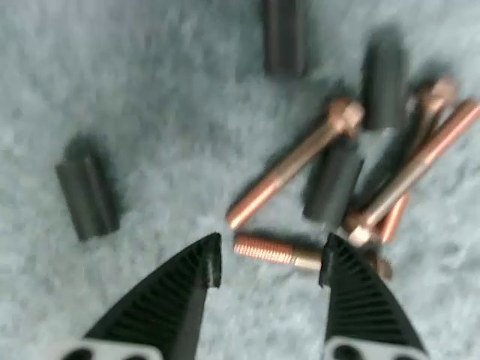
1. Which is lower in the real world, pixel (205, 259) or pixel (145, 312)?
pixel (205, 259)
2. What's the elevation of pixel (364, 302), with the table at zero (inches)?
2.8in
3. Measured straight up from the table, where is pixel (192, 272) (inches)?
2.1in
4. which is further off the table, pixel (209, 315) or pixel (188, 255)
pixel (188, 255)
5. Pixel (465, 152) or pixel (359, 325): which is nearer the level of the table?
pixel (465, 152)
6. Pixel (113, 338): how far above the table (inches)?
3.2in
